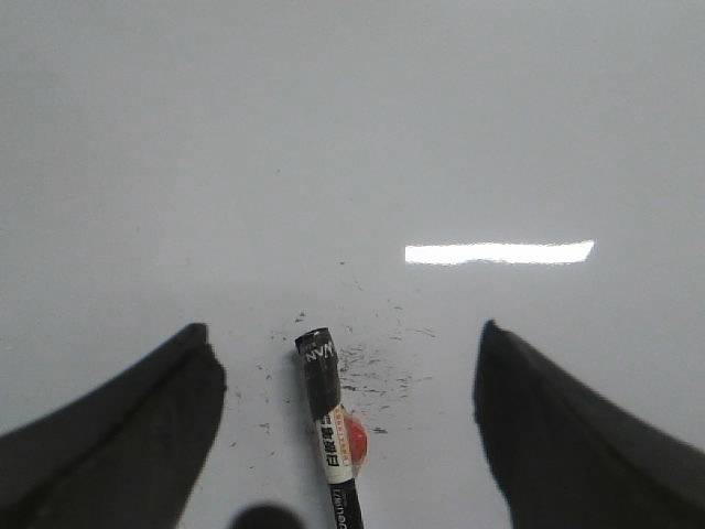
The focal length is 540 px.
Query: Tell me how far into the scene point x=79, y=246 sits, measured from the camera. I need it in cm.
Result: 33.2 centimeters
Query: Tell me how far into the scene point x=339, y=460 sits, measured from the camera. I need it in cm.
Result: 29.4 centimeters
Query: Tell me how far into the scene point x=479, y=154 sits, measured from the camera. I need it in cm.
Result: 33.1 centimeters
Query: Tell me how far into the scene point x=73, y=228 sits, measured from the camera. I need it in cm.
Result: 33.2 centimeters
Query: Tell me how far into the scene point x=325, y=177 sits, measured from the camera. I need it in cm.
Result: 33.2 centimeters
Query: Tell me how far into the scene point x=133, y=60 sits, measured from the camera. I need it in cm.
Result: 33.7 centimeters
